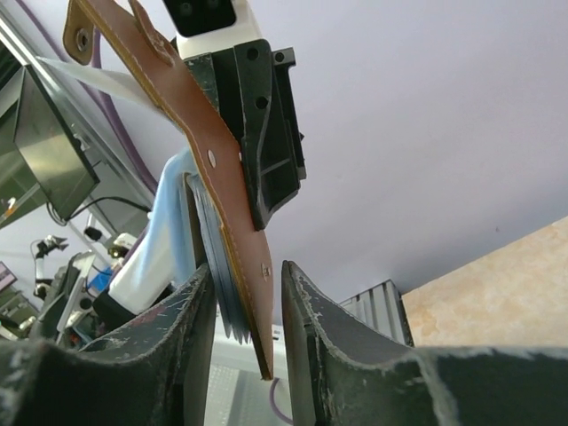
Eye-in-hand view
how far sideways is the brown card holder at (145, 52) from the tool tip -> Left by 33mm
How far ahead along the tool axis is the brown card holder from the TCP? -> 41mm
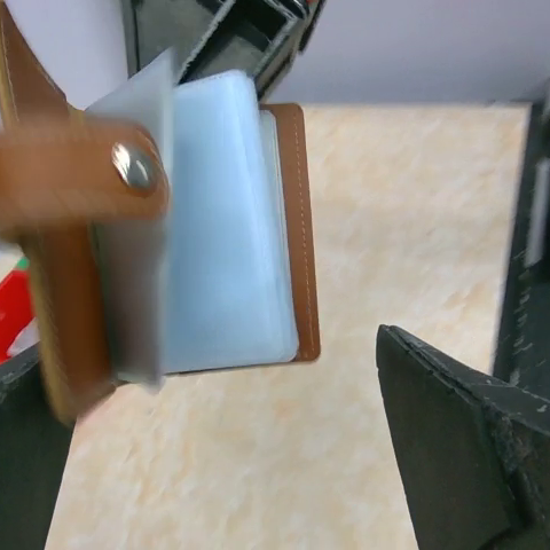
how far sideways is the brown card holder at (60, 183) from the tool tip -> Left by 29mm
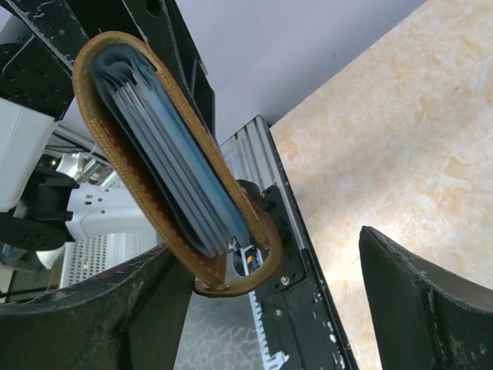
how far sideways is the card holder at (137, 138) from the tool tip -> Left by 38mm
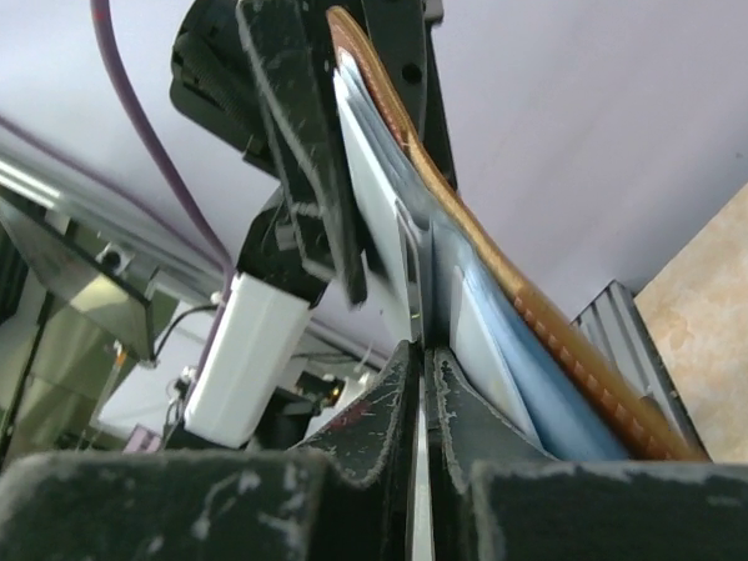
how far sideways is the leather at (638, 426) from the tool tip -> Right by 35mm
